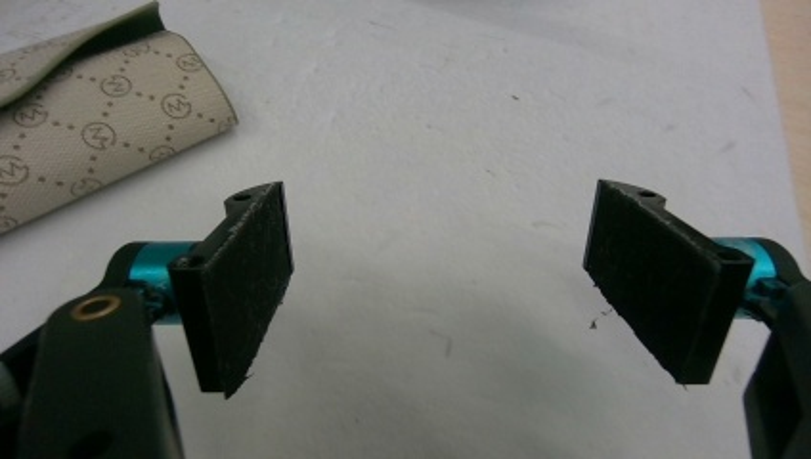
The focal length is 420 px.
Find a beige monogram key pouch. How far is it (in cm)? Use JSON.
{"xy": [113, 100], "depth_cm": 12.9}
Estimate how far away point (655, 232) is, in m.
0.077
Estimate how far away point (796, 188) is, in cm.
15.0
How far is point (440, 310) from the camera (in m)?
0.119
